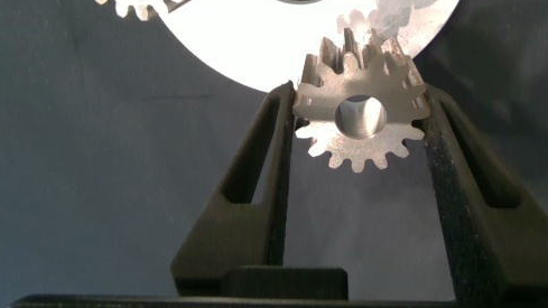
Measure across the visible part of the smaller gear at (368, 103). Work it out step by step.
Real size ≈ 3.7 cm
Edges: (300, 83), (419, 118)
Size in the image = √((419 − 300)² + (118 − 83)²) = 124 px
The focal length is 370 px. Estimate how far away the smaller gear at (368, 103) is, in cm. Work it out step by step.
Distance from the camera = focal length × real size / size in the image = 370 × 3.7 / 124 = 11.0 cm
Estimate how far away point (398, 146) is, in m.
0.112
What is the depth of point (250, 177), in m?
0.088
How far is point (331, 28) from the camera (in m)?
0.158
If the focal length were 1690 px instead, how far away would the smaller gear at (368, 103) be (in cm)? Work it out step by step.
Distance from the camera = focal length × real size / size in the image = 1690 × 3.7 / 124 = 50.4 cm
